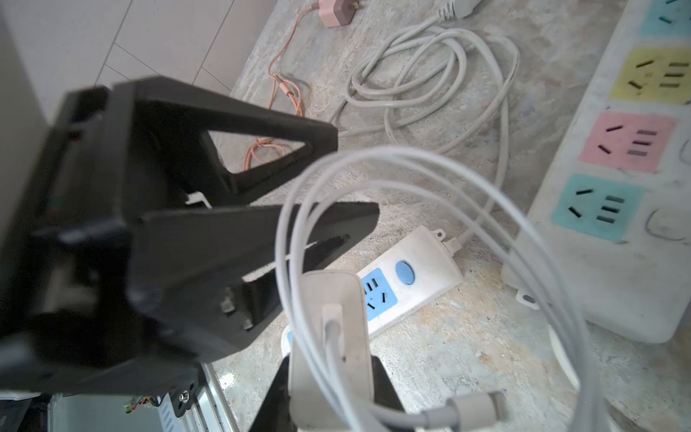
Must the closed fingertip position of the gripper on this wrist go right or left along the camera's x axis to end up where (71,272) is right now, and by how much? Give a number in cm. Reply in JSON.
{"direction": "left", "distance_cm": 6.3}

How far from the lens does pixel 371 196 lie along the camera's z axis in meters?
0.28

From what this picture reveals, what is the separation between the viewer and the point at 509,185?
0.676 ft

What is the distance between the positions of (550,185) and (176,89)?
223 mm

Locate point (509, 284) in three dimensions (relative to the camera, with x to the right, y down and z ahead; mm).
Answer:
(134, 37, 183)

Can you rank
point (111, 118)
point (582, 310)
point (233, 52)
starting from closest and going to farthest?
point (111, 118), point (582, 310), point (233, 52)

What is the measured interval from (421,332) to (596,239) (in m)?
0.13

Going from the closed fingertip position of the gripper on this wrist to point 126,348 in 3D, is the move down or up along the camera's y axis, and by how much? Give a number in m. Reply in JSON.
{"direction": "up", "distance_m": 0.023}

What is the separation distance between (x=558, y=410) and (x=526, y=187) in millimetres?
151

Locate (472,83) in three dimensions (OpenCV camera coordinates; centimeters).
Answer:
(13.9, -13.9, 24.1)

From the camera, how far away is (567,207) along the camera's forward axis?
0.16 metres

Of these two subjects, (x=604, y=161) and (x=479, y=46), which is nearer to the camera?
(x=604, y=161)

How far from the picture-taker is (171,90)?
0.09 metres

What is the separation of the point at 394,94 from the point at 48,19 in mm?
524

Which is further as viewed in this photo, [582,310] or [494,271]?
[494,271]

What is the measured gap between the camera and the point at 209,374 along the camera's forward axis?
0.35m

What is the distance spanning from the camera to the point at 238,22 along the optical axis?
1.665ft

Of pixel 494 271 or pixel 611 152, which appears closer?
pixel 611 152

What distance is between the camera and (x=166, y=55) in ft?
1.52

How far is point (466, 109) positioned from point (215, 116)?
239mm

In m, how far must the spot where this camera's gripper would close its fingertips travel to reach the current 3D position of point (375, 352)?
0.16

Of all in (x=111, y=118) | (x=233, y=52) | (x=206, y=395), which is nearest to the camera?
(x=111, y=118)

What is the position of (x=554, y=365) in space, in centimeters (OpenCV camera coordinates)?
(15.5, 8.6, 16.8)

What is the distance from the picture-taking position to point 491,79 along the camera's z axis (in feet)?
0.76

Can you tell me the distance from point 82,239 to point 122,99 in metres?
0.05

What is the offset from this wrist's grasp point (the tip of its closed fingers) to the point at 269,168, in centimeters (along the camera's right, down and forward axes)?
(-3.3, -8.2, 3.4)

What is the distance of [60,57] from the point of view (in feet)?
1.27
